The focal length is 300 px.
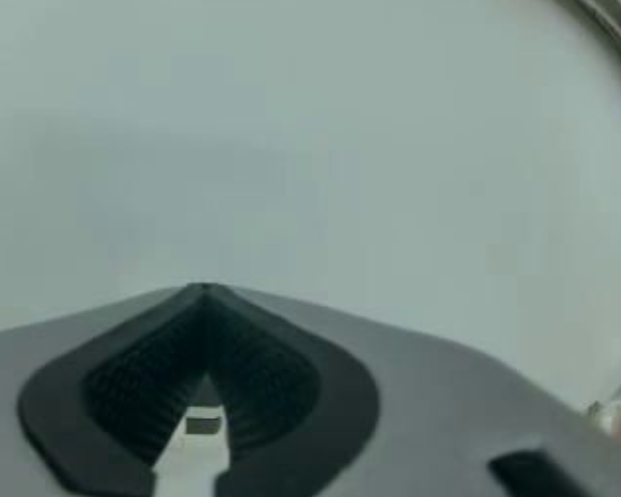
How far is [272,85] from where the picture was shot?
44.2cm

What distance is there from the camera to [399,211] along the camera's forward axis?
54.2 centimetres

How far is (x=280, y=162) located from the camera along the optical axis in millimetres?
445

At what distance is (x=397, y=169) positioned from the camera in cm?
54.6

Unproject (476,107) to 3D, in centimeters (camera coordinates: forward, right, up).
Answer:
(67.7, 42.5, 30.4)

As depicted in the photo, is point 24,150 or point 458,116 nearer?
point 24,150

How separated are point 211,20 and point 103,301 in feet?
1.626

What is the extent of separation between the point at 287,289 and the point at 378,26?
58.2 centimetres

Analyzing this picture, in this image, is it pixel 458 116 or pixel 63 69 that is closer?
pixel 63 69

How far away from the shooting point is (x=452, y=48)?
67.1 cm

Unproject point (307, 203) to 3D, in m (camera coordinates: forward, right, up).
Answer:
(0.463, -0.003, 0.067)

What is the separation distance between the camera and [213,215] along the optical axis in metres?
0.398

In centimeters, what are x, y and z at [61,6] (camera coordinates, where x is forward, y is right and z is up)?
(26.9, -41.3, 40.1)

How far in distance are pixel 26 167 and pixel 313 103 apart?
0.473 m

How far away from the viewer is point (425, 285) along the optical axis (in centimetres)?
56.2

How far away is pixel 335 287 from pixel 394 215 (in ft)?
0.538

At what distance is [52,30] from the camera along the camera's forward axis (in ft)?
0.877

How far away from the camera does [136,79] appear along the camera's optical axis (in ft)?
1.120

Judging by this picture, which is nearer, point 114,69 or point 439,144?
point 114,69

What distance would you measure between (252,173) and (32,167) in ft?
1.072

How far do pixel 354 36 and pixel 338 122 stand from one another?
22.3 cm
